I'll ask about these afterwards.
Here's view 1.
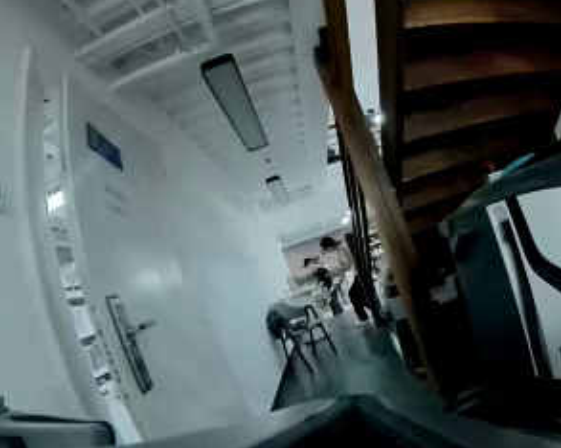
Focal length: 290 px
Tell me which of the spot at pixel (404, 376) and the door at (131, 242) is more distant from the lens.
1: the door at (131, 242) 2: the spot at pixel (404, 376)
2: the spot at pixel (404, 376)
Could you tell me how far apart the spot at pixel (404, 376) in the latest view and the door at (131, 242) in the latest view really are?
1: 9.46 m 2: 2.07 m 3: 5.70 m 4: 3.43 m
2: 2.07 m
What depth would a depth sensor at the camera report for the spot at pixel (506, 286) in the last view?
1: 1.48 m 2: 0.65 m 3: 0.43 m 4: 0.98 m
2: 0.65 m
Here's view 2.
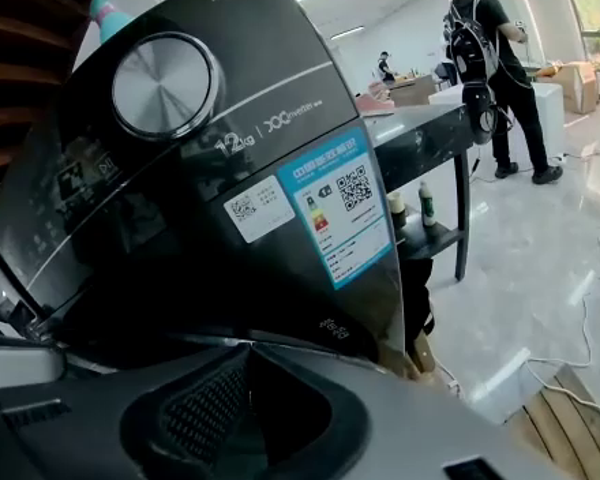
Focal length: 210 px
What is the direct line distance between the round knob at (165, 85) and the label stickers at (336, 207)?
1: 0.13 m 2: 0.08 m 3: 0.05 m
1: 0.13 m
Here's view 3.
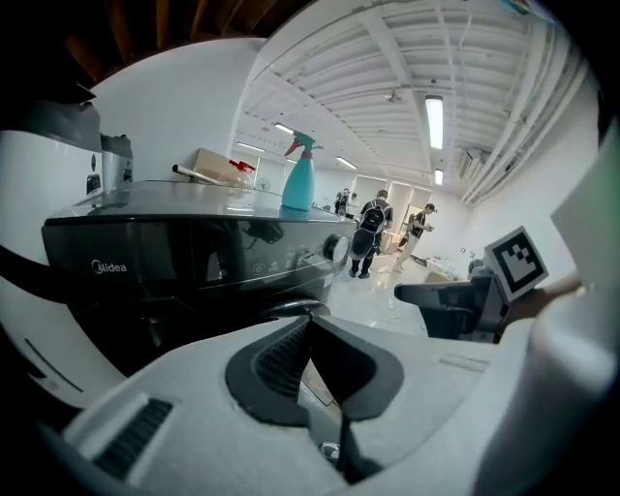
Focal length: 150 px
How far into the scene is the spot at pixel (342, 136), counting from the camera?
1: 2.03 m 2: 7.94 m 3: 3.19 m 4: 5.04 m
3: 3.19 m
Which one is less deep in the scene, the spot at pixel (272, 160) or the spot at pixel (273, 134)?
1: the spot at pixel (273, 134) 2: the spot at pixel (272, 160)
1: the spot at pixel (273, 134)
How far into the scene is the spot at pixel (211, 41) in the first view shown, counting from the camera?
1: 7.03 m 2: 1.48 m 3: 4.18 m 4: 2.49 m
2: 1.48 m
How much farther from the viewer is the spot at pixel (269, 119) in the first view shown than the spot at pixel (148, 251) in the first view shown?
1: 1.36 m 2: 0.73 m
1: 1.36 m
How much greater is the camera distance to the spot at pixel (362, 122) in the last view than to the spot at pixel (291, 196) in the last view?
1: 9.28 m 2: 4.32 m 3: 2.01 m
3: 2.01 m
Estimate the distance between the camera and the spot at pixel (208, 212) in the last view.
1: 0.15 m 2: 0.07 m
1: 0.15 m
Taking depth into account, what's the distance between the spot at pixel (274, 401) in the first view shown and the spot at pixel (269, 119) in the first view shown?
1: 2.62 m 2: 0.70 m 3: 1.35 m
1: 2.62 m
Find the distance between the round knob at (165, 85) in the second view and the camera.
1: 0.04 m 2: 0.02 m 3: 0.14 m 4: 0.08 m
4: 0.08 m
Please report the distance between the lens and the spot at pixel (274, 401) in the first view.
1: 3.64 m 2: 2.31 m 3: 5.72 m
2: 2.31 m
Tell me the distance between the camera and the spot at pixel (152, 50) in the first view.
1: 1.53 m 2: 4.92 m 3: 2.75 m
1: 1.53 m
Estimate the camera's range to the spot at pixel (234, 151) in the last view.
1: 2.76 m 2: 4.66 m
2: 4.66 m
